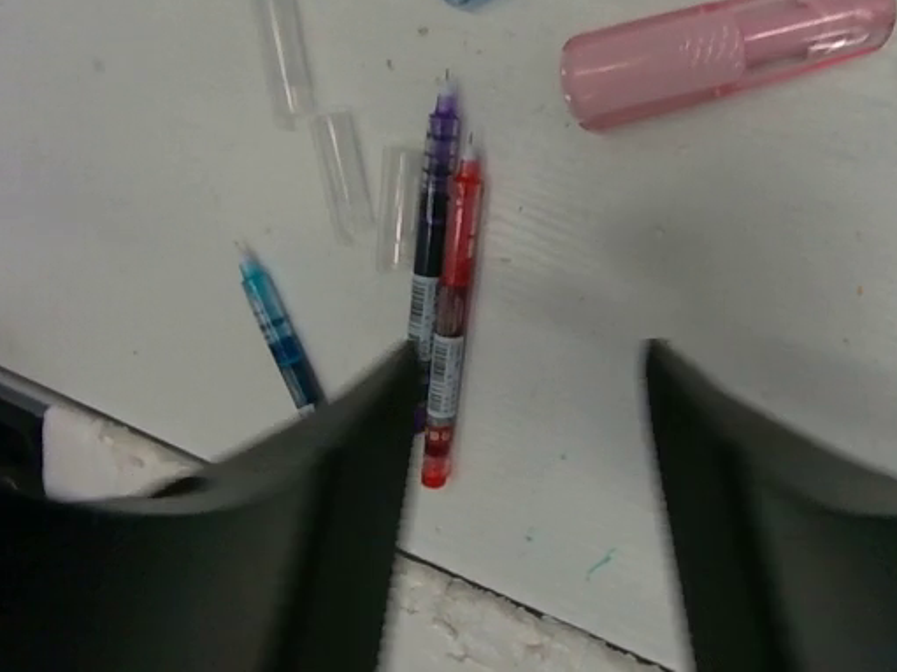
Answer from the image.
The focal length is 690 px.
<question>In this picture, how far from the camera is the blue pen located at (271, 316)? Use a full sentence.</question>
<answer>The distance between the camera and the blue pen located at (271, 316) comes out to 9.9 inches.</answer>
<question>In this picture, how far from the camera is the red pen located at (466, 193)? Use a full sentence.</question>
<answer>The distance between the camera and the red pen located at (466, 193) comes out to 8.5 inches.</answer>
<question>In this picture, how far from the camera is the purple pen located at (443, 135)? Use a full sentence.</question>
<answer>The distance between the camera and the purple pen located at (443, 135) comes out to 8.5 inches.</answer>
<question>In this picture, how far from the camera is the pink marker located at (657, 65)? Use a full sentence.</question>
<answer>The distance between the camera and the pink marker located at (657, 65) comes out to 7.2 inches.</answer>
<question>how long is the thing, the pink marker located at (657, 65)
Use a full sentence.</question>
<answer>At full length, the pink marker located at (657, 65) measures close to 3.3 inches.</answer>
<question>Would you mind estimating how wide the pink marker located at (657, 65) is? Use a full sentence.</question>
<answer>For the pink marker located at (657, 65), the width is 0.9 inches.</answer>
